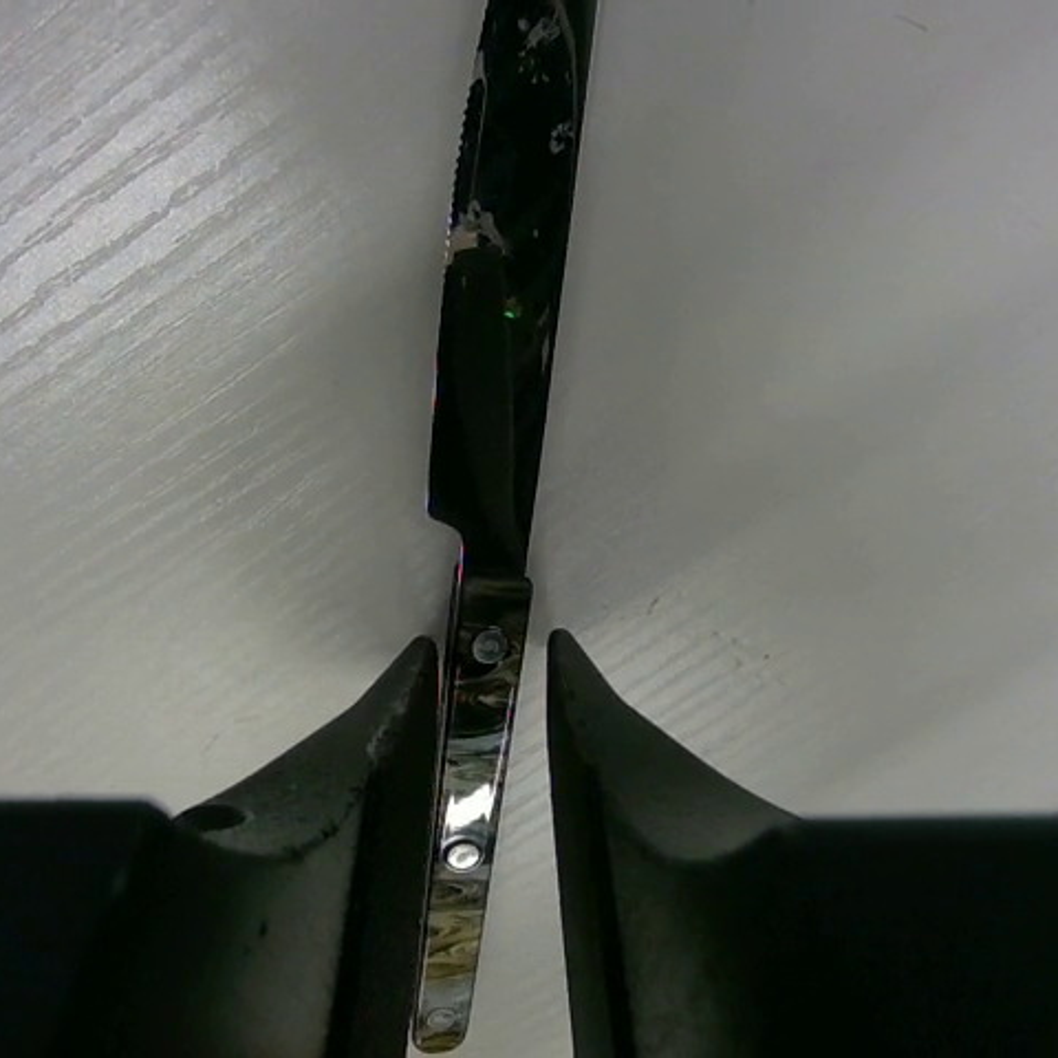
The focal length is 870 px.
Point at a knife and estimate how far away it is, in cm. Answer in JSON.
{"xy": [516, 166], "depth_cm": 11.6}
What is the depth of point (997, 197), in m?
0.13
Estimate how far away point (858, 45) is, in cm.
12.0
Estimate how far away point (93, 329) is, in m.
0.12
